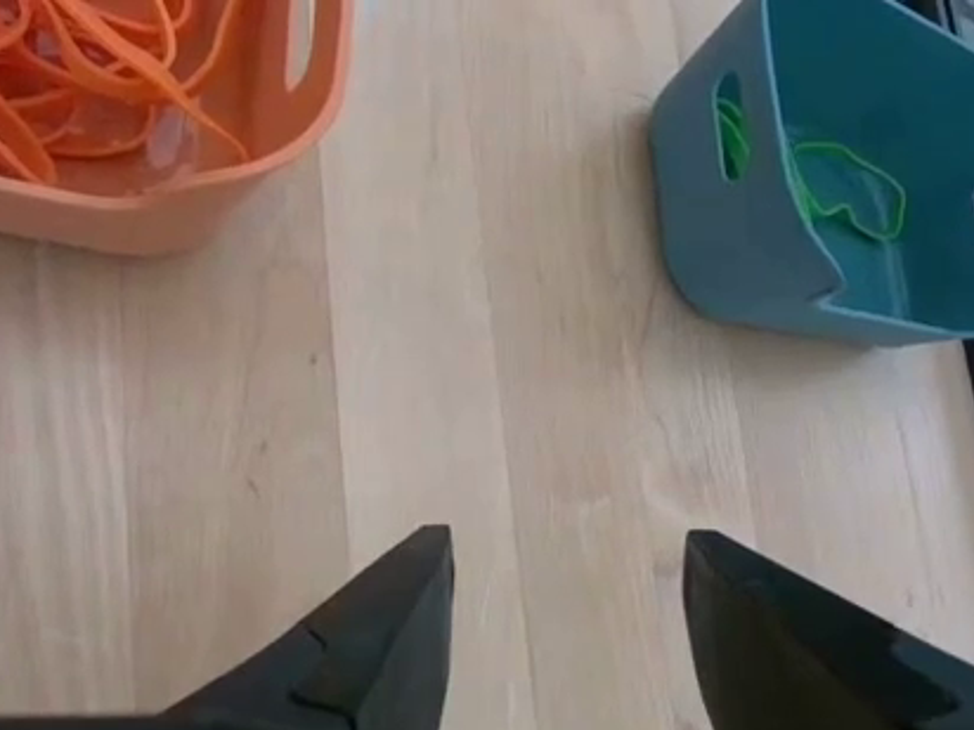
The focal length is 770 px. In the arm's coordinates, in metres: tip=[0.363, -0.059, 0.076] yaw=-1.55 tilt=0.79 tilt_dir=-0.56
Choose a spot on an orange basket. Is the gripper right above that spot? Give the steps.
Orange basket: at (143, 204)
Going straight down, the gripper lands at: (369, 596)
Gap right in the image ~ -0.061 m
Gap up in the image ~ 0.059 m
Image right, in the arm's axes = (cos(yaw), sin(yaw)) = (cos(-1.55), sin(-1.55)) = (0.021, -1.000)
Image up, in the arm's axes = (-sin(yaw), cos(yaw)) = (1.000, 0.021)
Move = gap right * image right + gap up * image up = -0.061 * (0.021, -1.000) + 0.059 * (1.000, 0.021) = (0.058, 0.062) m
New position = tip + move = (0.363, -0.059) + (0.058, 0.062) = (0.421, 0.003) m
Length of the move = sqrt(0.058**2 + 0.062**2) = 0.085 m
Lined up (within 0.02 m)? 0.085 >= 0.02, so no
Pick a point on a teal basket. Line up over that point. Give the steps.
Teal basket: at (861, 227)
Going straight down, the gripper lands at: (369, 596)
Gap right in the image ~ 0.198 m
Gap up in the image ~ 0.152 m
Image right, in the arm's axes = (cos(yaw), sin(yaw)) = (cos(-1.55), sin(-1.55)) = (0.021, -1.000)
Image up, in the arm's axes = (-sin(yaw), cos(yaw)) = (1.000, 0.021)
Move = gap right * image right + gap up * image up = 0.198 * (0.021, -1.000) + 0.152 * (1.000, 0.021) = (0.156, -0.195) m
New position = tip + move = (0.363, -0.059) + (0.156, -0.195) = (0.519, -0.254) m
Length of the move = sqrt(0.156**2 + (-0.195)**2) = 0.250 m
Lined up before moving (within 0.02 m)? 0.250 >= 0.02, so no
